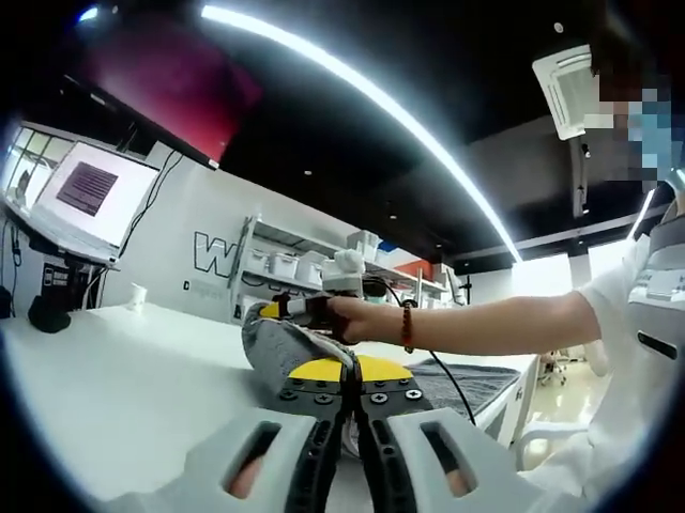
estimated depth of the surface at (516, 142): 197.8 centimeters.
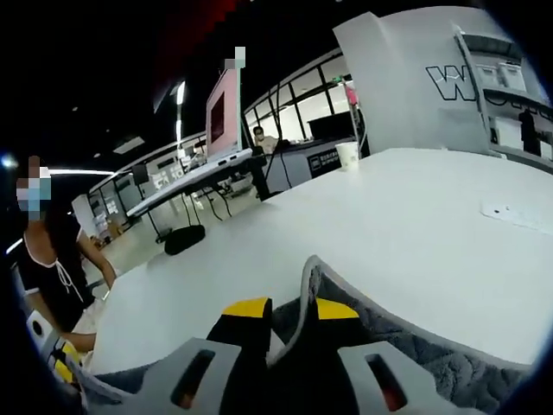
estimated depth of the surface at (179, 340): 16.6 centimeters.
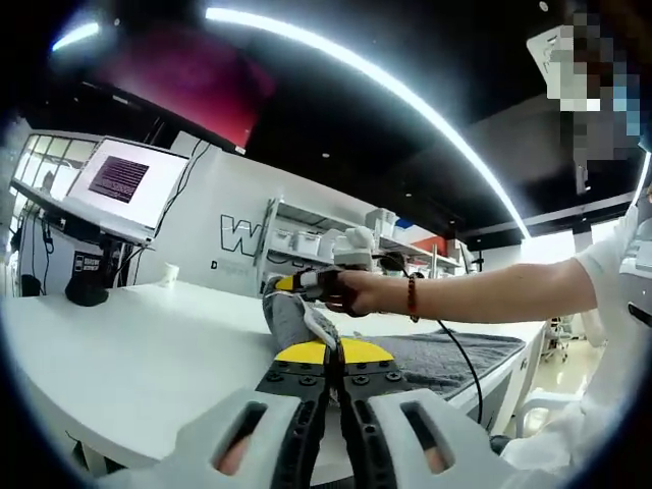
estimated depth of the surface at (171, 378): 14.8 centimeters.
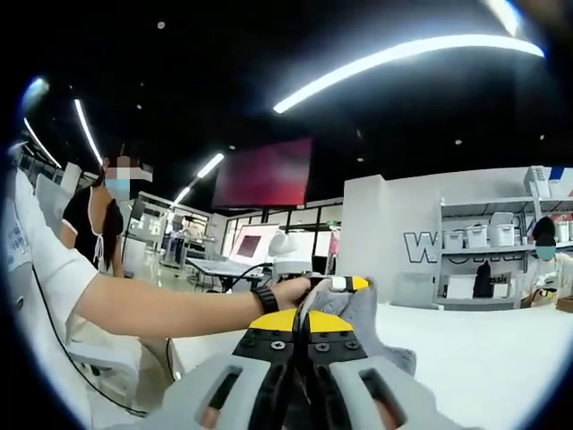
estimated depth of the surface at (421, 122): 180.8 centimeters.
